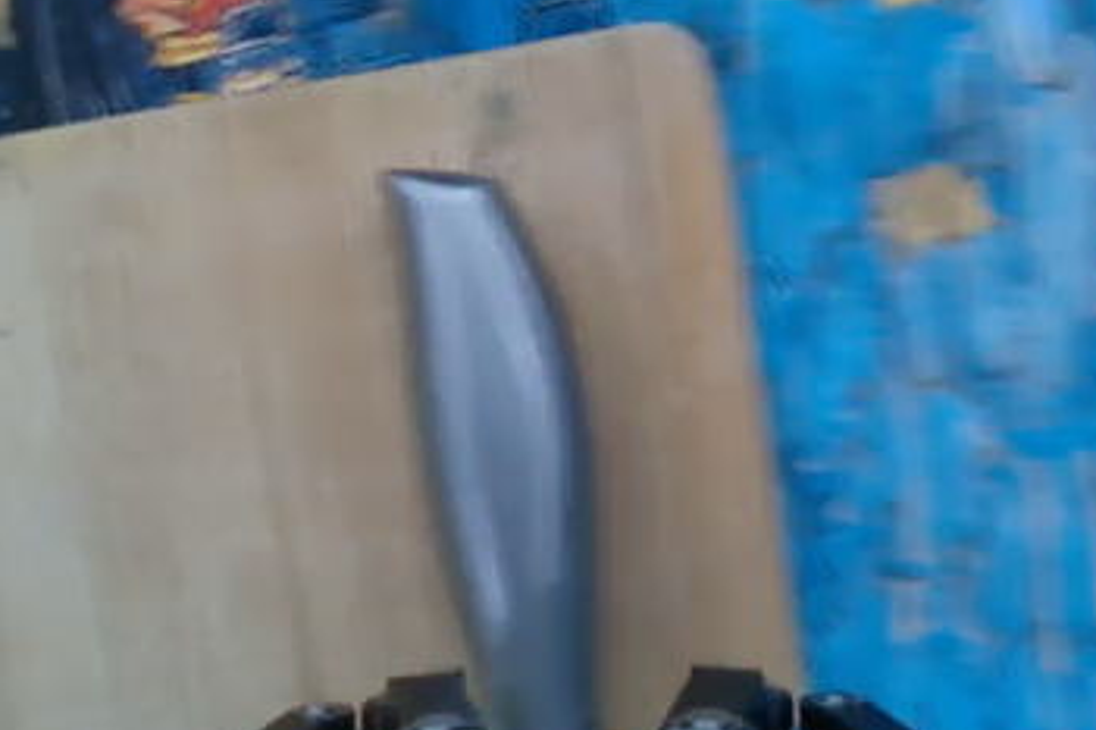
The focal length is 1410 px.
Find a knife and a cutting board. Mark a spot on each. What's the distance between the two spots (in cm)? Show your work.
Knife: pixel (490, 343), depth ≈ 25.9 cm
Cutting board: pixel (10, 474), depth ≈ 28.2 cm
Difference across the image ≈ 10.0 cm
Depth difference = 28.2 - 25.9 = 2.3 cm
Total distance = √(difference across the image² + depth difference²) = √(10.0² + 2.3²) = 10.3 cm
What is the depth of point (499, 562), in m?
0.263
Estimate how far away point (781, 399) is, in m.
0.296
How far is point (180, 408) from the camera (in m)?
0.281
